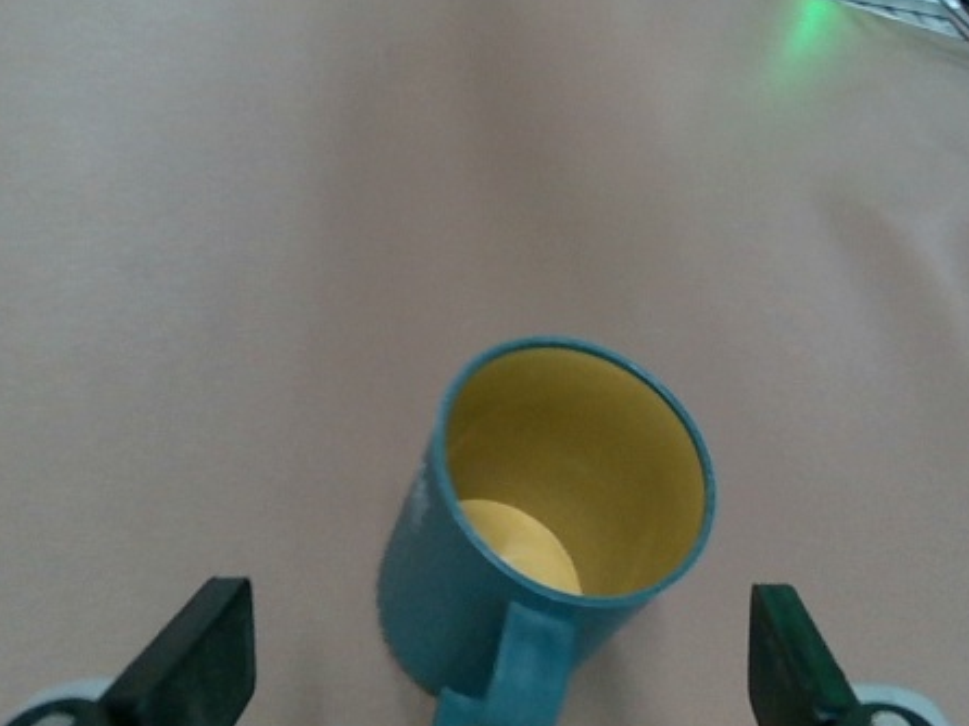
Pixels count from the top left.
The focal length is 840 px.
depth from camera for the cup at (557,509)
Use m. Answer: 0.304 meters
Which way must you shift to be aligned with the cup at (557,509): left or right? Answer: right
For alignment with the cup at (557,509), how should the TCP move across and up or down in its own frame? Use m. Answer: right: 0.010 meters / down: 0.032 meters
